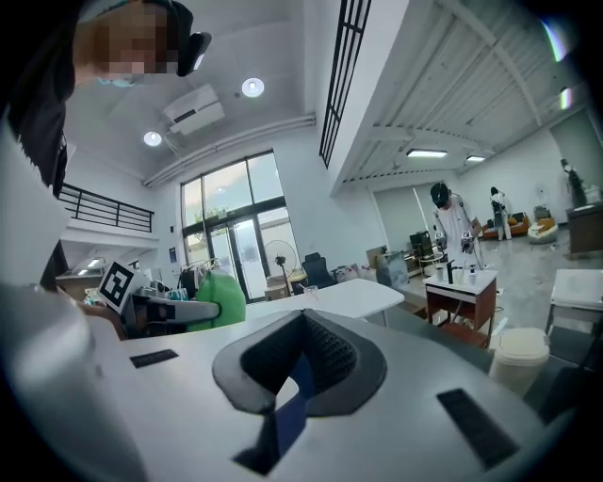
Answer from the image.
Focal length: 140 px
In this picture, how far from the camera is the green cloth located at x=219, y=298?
Approx. 19 centimeters.

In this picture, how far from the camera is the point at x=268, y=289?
Approx. 307 centimeters.

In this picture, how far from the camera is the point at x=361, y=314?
Approx. 56 centimeters.

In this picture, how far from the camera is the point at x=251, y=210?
Approx. 395 centimeters.

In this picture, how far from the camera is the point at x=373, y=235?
Approx. 356 centimeters.

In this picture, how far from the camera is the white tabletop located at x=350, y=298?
Approx. 78 centimeters.

